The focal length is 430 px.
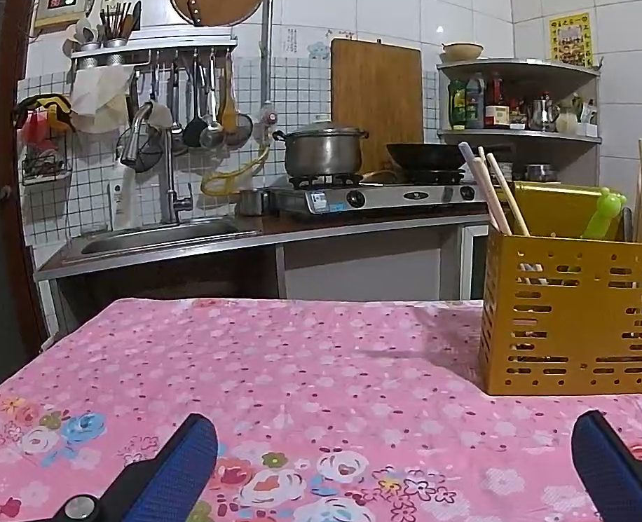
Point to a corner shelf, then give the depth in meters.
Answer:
[518, 99], 1.760 meters

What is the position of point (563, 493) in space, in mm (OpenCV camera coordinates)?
(136, 134, 194)

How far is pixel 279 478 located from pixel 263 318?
0.28m

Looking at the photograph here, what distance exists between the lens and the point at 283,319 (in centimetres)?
49.8

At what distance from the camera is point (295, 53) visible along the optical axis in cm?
157.7

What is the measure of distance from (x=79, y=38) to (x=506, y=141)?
1875 millimetres

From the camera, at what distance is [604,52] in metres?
1.50

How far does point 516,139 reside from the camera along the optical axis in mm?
1897

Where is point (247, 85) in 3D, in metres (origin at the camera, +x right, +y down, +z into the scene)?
(-0.290, -0.657, 1.522)

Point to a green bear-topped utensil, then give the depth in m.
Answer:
(604,211), 0.329 m

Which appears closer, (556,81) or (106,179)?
(106,179)

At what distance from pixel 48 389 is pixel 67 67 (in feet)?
4.55

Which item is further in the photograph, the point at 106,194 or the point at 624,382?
the point at 106,194

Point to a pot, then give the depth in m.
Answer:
(321, 148), 1.290 m

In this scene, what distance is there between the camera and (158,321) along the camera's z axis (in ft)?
1.64

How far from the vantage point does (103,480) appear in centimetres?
22.7

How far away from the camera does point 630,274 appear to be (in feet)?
0.88

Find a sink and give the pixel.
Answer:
(160, 236)

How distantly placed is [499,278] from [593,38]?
77.52 inches

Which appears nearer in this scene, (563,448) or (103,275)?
(563,448)

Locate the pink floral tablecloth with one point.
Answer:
(321, 382)

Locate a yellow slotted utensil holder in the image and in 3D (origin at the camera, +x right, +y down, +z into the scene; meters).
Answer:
(575,315), at (0.192, 0.039, 0.286)

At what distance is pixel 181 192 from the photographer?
54.04 inches
